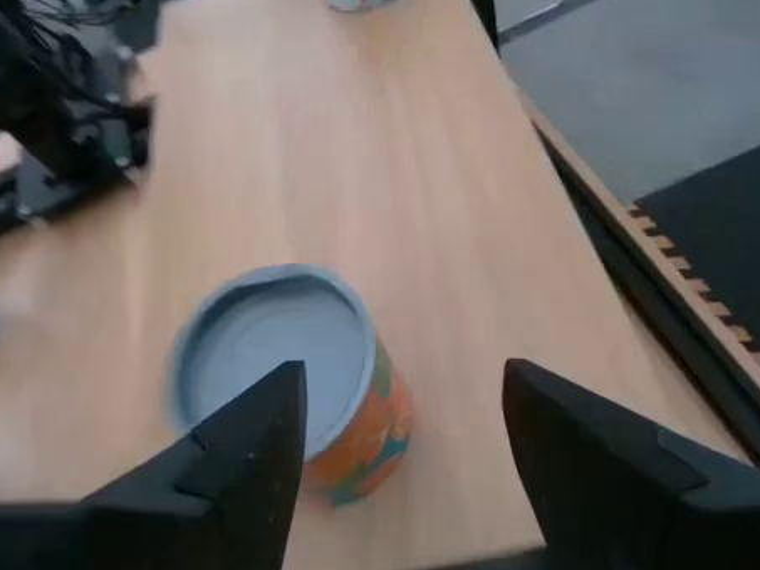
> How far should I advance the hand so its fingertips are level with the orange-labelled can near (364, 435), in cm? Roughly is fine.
3
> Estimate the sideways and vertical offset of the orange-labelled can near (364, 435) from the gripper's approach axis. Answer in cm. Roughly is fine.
left 1, then down 3
